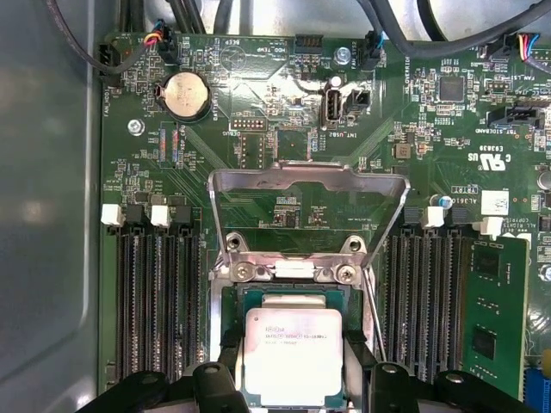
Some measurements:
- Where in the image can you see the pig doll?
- Not in the image.
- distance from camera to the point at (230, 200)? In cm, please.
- ~15.8 centimeters.
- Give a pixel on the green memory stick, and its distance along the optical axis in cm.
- (491, 319), 13.9 centimeters
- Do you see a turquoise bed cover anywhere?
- No.
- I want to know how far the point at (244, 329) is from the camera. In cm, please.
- ~15.4 centimeters.
